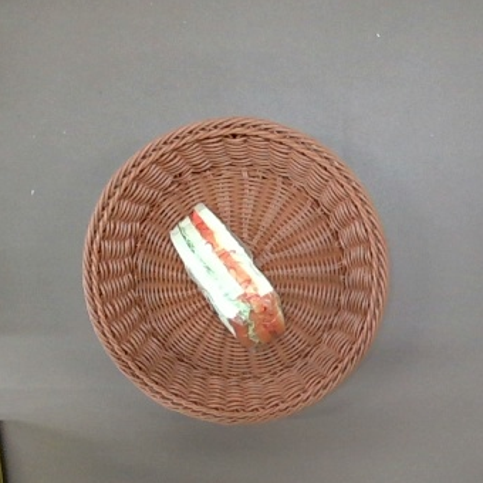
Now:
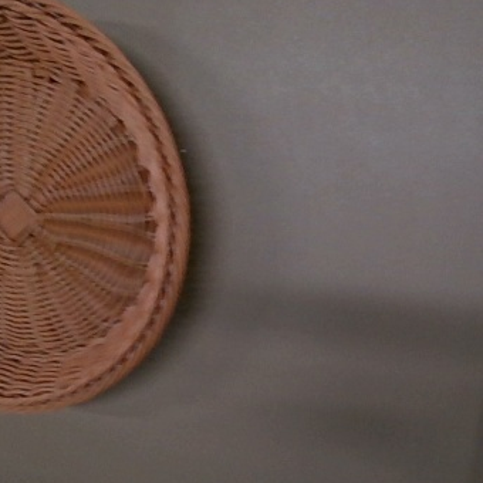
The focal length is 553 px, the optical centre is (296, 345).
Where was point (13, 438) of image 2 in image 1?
[224, 451]
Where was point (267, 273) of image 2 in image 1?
[422, 294]
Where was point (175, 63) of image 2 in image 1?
[350, 157]
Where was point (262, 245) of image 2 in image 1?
[418, 275]
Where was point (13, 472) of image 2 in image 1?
[223, 479]
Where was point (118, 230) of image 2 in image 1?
[316, 277]
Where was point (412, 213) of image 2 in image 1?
out of view
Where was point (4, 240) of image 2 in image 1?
hidden
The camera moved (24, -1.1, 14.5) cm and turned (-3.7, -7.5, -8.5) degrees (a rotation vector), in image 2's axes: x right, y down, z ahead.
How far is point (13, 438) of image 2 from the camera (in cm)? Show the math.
Same point in image 1: (224, 451)
Lens distortion: small
With the camera's turn undone = (224, 451) rotated by (3.7, 7.5, 8.5) degrees = (285, 407)
Disparity in x = 285 − 13 = 272 px
Pixels from centre = 285 − 296 = -11 px
Depth = (focal length × move right − pixels from centre × move ahead) / disparity = (553 × 24 − (-11) × 14.5) / 272 = (13272 − (-159.5)) / 272 = 13431.5 / 272 = 49.4 cm
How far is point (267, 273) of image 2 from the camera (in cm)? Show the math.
Same point in image 1: (422, 294)
Lens distortion: small
With the camera's turn undone = (422, 294) rotated by (3.7, 7.5, 8.5) degrees = (511, 281)
Disparity in x = 511 − 267 = 244 px
Pixels from centre = 511 − 296 = 215 px
Depth = (focal length × move right − pixels from centre × move ahead) / disparity = (553 × 24 − 215 × 14.5) / 244 = (13272 − 3117.5) / 244 = 10154.5 / 244 = 41.6 cm
